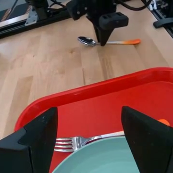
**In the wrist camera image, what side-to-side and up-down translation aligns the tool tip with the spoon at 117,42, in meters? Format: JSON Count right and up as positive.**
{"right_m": 0.105, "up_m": 0.028}

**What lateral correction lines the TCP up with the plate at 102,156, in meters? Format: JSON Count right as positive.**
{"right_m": 0.031}

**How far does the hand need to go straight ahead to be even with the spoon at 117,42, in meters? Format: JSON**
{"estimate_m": 0.345}

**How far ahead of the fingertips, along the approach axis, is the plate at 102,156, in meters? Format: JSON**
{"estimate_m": 0.088}

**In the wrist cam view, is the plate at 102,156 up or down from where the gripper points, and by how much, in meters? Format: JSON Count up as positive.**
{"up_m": -0.121}

